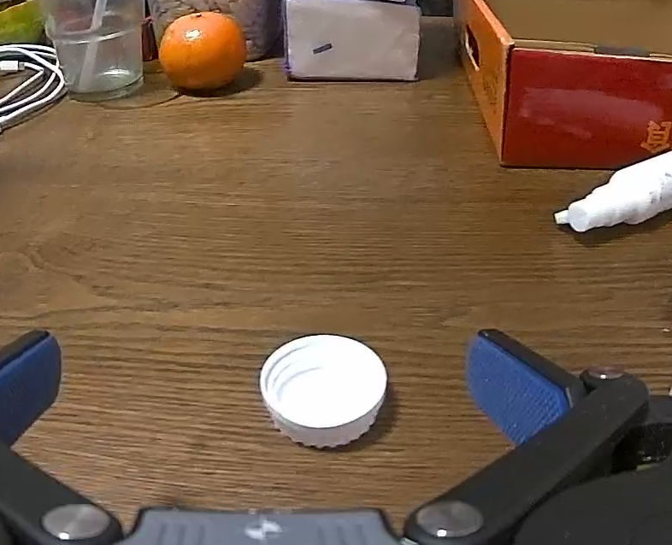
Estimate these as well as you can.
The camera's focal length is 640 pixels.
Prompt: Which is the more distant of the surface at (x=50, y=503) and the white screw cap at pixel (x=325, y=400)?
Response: The white screw cap at pixel (x=325, y=400)

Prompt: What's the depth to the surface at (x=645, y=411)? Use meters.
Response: 0.091 m

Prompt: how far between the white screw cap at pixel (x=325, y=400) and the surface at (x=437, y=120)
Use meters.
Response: 0.258 m

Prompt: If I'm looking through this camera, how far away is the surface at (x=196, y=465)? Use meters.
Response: 0.204 m

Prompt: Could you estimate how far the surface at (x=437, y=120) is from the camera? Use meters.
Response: 0.412 m

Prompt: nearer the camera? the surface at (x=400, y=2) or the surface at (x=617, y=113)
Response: The surface at (x=617, y=113)

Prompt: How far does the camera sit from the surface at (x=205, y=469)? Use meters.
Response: 0.203 m

